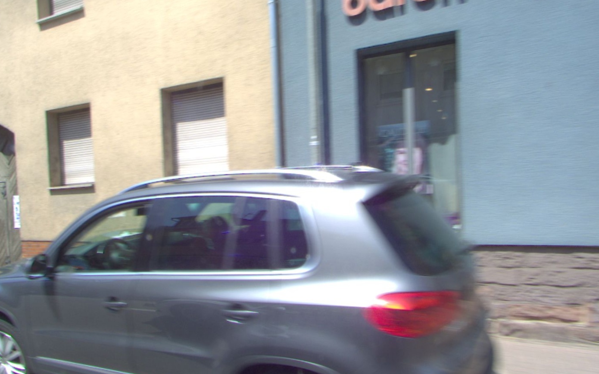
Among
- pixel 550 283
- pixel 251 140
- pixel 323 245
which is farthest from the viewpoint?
pixel 251 140

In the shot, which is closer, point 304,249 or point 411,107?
point 304,249

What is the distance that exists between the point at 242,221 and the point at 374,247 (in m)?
0.72

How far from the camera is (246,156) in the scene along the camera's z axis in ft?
17.9

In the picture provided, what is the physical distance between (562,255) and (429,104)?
2092 mm

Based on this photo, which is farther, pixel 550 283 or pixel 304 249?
pixel 550 283

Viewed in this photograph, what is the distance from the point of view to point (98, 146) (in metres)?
6.54

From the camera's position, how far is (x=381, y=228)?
2.04 meters

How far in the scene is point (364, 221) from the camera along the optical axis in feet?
6.78

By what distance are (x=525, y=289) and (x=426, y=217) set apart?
2486mm

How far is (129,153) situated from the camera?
6.28 meters

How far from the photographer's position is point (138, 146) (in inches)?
245

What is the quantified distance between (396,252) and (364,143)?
315cm

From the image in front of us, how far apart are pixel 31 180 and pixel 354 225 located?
7.10 m

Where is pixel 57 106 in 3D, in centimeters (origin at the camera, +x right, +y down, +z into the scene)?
(-400, -129, 690)

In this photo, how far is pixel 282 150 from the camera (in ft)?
17.1

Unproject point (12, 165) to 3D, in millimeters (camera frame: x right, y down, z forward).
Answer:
(-5478, -397, 7847)

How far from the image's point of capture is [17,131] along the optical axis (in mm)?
7293

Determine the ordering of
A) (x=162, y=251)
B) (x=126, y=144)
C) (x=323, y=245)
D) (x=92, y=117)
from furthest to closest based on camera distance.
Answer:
(x=92, y=117)
(x=126, y=144)
(x=162, y=251)
(x=323, y=245)

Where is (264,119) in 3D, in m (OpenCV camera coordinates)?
(-0.44, -0.81, 5.35)

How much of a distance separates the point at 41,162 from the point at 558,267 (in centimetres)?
760

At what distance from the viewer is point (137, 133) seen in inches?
244

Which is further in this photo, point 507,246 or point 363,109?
point 363,109
